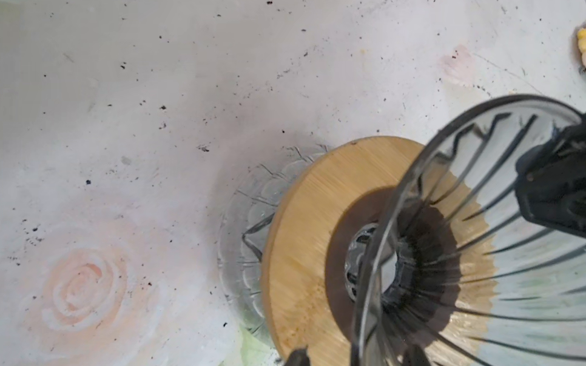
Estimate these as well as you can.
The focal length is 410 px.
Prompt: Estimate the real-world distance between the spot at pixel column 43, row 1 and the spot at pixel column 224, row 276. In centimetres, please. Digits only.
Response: 16.7

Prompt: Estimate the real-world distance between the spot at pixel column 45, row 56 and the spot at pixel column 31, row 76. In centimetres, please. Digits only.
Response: 1.2

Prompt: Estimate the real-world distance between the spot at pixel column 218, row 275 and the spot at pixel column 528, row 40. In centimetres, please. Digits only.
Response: 31.7

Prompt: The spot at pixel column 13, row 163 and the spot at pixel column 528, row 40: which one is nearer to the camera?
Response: spot at pixel column 13, row 163

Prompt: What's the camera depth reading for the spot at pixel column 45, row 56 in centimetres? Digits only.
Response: 23.1

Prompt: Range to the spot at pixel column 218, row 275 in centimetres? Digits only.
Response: 24.7

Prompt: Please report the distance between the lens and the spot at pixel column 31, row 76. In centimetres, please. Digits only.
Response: 22.9

